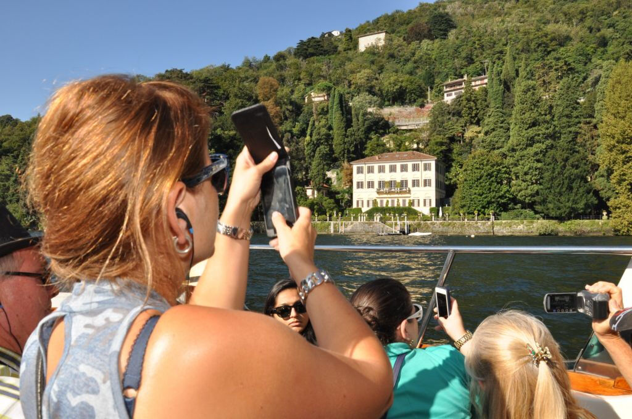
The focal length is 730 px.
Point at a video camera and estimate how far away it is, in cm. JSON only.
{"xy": [578, 304], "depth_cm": 141.7}
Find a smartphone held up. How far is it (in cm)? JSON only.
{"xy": [279, 174], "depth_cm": 88.8}
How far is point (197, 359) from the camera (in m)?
0.710
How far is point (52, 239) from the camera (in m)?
0.801
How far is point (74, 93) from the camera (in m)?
0.823
